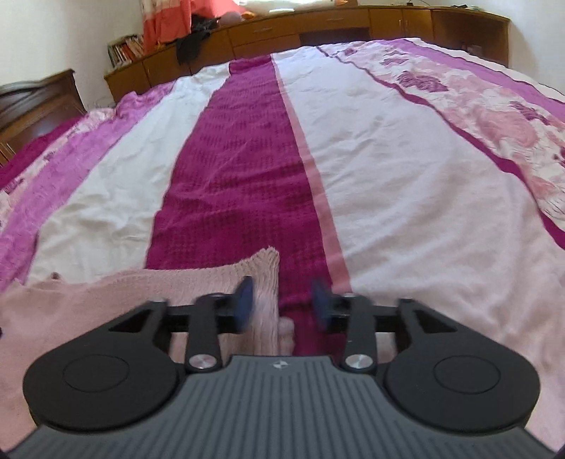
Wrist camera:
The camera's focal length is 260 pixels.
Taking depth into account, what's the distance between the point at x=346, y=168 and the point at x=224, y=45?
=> Best guess: 2.061 m.
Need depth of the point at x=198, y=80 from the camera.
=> 0.974 m or so.
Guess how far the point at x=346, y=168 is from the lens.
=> Estimated at 0.263 m.
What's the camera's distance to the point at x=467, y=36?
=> 1.267 m, roughly.
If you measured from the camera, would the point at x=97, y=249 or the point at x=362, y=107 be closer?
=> the point at x=97, y=249
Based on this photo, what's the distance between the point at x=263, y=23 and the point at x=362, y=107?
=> My estimate is 1.900 m.
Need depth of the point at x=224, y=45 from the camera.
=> The depth is 1.734 m.
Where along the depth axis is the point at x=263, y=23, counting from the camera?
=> 1.655 m from the camera.
